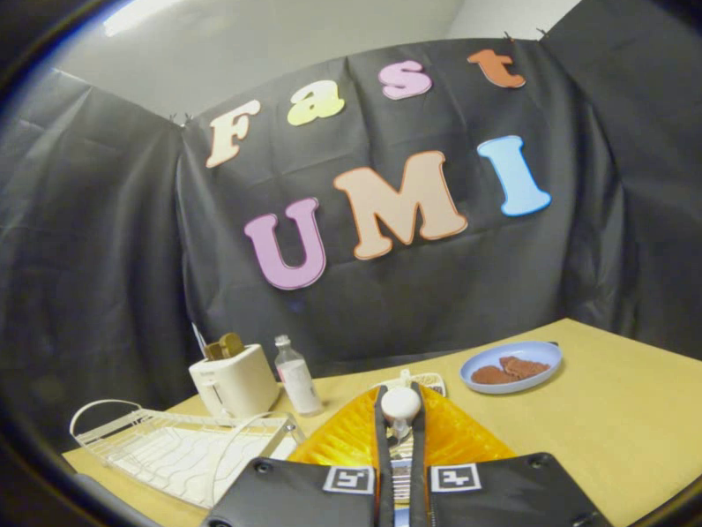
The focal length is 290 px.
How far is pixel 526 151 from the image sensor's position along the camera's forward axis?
0.743m

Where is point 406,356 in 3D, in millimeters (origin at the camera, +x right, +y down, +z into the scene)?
(169, 341, 869)

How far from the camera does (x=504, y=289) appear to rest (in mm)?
754

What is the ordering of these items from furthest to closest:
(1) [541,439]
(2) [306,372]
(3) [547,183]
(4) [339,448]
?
(3) [547,183]
(2) [306,372]
(1) [541,439]
(4) [339,448]

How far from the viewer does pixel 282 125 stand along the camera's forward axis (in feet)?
3.316

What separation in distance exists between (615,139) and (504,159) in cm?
43.8

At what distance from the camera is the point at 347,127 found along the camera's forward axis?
946mm

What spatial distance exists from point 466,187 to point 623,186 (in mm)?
552

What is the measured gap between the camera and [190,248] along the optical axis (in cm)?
102.5

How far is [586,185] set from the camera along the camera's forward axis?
64.9cm

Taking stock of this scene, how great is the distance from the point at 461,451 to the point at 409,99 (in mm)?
1132

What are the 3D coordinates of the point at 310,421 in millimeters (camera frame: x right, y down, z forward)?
(-94, 351, 487)

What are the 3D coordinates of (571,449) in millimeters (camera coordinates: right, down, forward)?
(236, 247, 185)

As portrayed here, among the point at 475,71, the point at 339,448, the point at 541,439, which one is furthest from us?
the point at 475,71

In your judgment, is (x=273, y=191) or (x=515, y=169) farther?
(x=273, y=191)

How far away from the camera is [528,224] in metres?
0.731

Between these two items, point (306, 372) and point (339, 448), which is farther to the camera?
point (306, 372)

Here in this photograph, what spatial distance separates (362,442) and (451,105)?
109.7cm

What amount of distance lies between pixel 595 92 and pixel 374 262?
3.597 feet

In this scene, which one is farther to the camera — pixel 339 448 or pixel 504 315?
pixel 504 315

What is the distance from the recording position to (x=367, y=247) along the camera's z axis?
0.908 meters

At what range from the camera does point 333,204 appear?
3.089 ft

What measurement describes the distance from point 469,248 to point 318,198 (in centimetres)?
52.7
